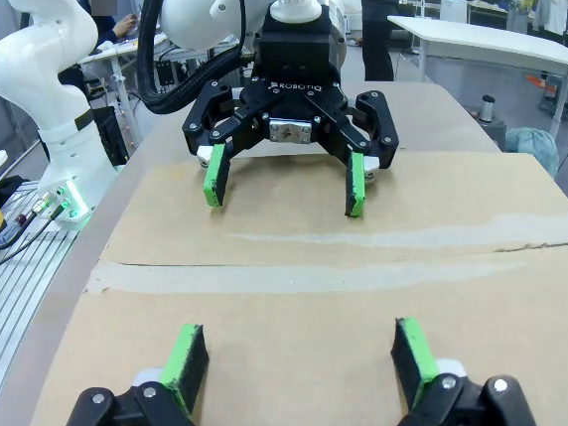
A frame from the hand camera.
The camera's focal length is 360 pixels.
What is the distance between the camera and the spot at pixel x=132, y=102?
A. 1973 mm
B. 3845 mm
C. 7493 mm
A
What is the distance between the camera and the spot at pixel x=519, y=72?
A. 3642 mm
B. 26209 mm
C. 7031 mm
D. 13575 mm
A
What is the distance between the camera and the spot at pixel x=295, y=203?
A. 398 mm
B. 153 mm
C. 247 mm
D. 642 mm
C
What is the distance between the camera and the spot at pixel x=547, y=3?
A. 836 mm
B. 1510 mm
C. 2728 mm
C
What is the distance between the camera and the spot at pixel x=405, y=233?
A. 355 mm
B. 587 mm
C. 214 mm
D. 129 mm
C
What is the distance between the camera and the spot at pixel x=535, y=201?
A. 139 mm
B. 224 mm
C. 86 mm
B
